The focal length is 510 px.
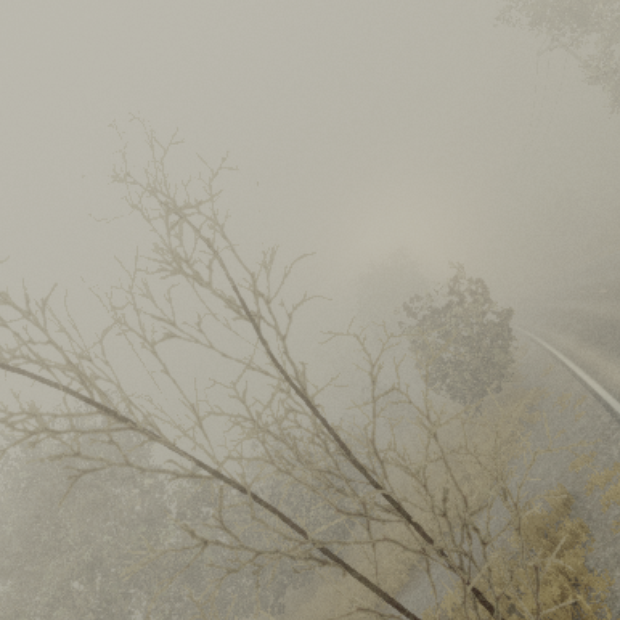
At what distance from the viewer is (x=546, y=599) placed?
7.70 m

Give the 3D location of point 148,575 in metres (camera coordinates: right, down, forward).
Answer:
(-5.39, 8.74, 17.72)

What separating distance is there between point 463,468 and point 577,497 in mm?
7535

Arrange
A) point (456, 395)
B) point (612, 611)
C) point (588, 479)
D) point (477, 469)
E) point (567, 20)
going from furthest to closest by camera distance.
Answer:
point (456, 395) → point (567, 20) → point (477, 469) → point (588, 479) → point (612, 611)

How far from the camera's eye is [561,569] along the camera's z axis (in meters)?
8.74

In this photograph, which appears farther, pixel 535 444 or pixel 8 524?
pixel 8 524

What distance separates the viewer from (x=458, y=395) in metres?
24.2

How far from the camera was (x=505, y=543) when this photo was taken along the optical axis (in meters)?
12.0

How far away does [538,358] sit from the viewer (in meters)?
25.2

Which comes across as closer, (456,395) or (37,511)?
(37,511)

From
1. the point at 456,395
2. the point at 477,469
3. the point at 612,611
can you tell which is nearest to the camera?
the point at 612,611

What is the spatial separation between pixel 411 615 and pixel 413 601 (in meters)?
8.04

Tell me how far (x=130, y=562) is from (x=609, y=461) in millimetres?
14799

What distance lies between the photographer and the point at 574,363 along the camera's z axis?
18.6 meters

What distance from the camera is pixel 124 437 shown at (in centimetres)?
2211

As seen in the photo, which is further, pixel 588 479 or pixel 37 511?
pixel 37 511

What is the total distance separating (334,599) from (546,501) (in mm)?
10224

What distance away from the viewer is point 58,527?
16.5 meters

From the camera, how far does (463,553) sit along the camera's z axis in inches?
261

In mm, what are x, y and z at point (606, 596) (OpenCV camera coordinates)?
(4180, 4013, 7653)
